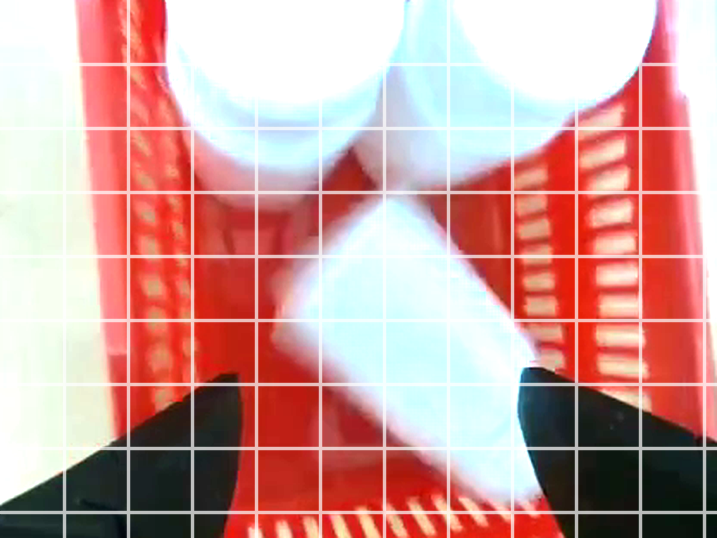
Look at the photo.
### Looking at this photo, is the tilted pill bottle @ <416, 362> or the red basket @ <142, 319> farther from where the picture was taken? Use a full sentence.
Between the red basket @ <142, 319> and the tilted pill bottle @ <416, 362>, the one that lies farther from the camera is the tilted pill bottle.

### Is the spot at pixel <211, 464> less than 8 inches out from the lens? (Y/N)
Y

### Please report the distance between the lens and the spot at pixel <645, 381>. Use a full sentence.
In camera coordinates, the spot at pixel <645, 381> has a depth of 5.1 inches.

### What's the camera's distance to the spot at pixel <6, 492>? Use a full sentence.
The estimated depth of the spot at pixel <6, 492> from the camera is 5.1 inches.

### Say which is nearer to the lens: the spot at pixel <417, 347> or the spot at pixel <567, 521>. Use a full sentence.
Depth-wise, of the spot at pixel <417, 347> and the spot at pixel <567, 521>, the nearer is the spot at pixel <567, 521>.

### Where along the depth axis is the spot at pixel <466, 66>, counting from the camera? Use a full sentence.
The camera sees the spot at pixel <466, 66> at a depth of 3.5 inches.

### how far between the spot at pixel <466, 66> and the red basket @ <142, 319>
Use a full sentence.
The distance from the spot at pixel <466, 66> to the red basket @ <142, 319> is 2.7 inches.

